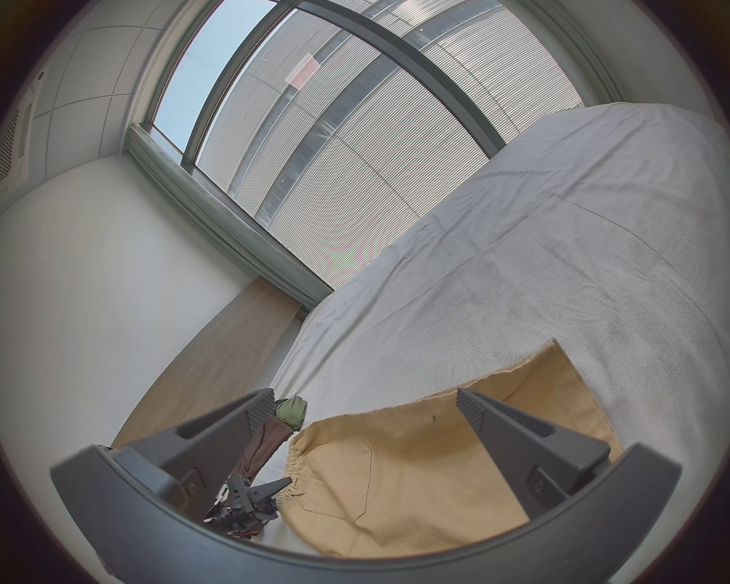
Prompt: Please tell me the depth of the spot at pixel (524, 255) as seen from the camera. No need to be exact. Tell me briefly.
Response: The depth of the spot at pixel (524, 255) is 0.28 m.

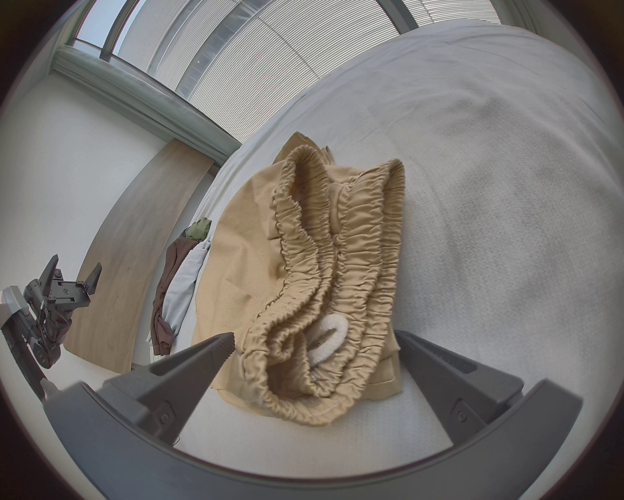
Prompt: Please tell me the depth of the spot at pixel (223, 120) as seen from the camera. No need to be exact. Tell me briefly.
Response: The depth of the spot at pixel (223, 120) is 0.96 m.

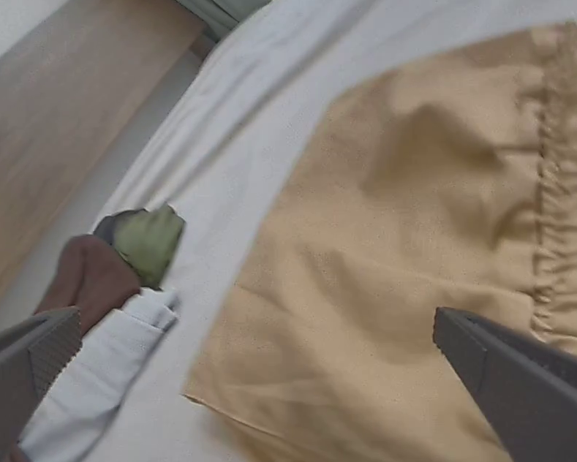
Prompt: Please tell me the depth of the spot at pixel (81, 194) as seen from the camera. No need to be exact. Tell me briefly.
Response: The depth of the spot at pixel (81, 194) is 0.90 m.

